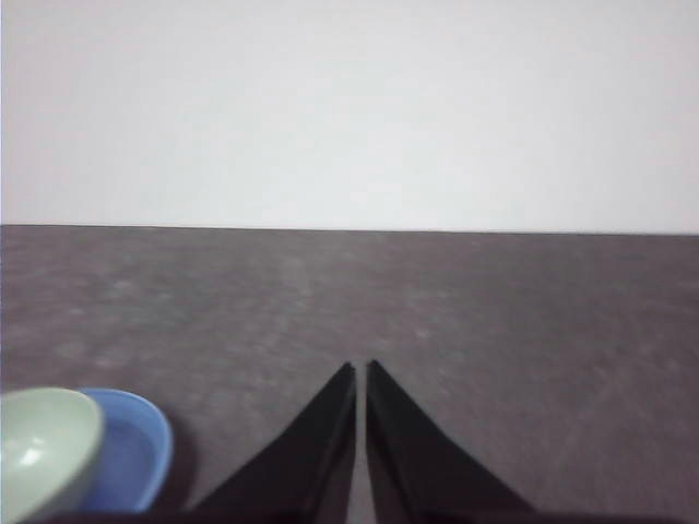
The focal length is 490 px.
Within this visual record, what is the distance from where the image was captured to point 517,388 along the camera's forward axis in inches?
17.13

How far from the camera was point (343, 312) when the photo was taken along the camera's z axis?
1.845 feet

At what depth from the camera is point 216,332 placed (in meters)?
0.542

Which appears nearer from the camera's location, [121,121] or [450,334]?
[450,334]

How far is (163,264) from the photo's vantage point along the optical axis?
0.706 meters

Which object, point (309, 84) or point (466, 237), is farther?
point (466, 237)

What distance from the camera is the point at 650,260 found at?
632mm

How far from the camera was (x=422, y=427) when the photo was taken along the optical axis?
0.089 metres

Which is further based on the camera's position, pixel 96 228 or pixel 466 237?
pixel 96 228

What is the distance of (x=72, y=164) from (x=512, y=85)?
0.687 m

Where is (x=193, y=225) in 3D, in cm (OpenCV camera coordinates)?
(-27.2, -5.8, 81.7)

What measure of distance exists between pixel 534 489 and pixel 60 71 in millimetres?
818

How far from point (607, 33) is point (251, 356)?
564mm

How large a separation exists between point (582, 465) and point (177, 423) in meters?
0.322

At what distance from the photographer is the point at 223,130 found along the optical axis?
73.5 centimetres

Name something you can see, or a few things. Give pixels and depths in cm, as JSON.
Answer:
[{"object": "plate", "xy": [137, 452], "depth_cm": 38.6}, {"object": "bowl", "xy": [38, 448], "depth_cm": 37.1}]

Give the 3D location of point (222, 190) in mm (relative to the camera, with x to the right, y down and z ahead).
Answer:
(-215, -111, 780)

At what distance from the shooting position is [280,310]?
575 mm
